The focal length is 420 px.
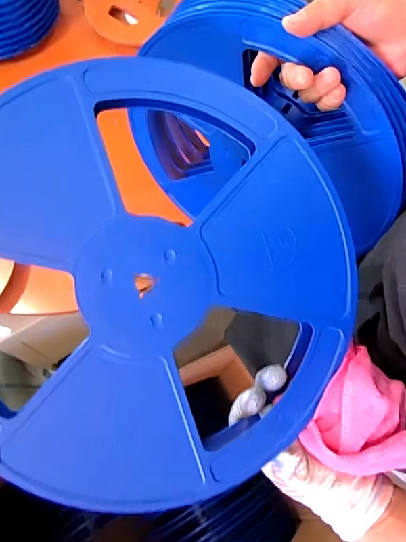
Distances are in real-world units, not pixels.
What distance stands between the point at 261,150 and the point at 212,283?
11.0 centimetres

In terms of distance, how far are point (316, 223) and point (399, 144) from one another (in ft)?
0.431

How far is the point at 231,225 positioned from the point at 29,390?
105.6 centimetres

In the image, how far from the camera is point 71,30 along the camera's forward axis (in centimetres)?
102.1

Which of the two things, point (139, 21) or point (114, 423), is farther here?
point (139, 21)

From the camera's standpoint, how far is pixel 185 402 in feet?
1.024

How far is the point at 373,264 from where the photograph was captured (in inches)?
17.26

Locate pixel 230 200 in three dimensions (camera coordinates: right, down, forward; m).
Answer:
(0.021, -0.054, 0.325)

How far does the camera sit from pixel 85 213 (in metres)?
0.307

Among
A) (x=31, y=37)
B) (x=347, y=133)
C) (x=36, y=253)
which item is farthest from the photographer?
(x=31, y=37)

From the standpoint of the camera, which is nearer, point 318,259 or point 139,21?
point 318,259

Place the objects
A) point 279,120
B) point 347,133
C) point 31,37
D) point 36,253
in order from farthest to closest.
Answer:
point 31,37 → point 347,133 → point 279,120 → point 36,253

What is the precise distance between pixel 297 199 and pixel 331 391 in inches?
5.93

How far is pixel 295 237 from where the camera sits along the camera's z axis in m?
0.336

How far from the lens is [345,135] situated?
403 mm

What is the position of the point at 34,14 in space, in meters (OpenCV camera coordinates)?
(-0.373, -0.567, 0.929)

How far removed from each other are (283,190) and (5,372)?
1.092m

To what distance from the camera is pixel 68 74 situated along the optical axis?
30.1 cm

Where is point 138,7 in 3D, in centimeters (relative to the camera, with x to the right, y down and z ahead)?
(-15.6, -62.9, 101.1)

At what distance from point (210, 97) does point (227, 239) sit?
10.7cm

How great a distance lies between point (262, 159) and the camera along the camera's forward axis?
1.077ft

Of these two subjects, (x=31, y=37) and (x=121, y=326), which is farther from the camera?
(x=31, y=37)

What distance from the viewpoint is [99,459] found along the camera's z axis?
307 millimetres
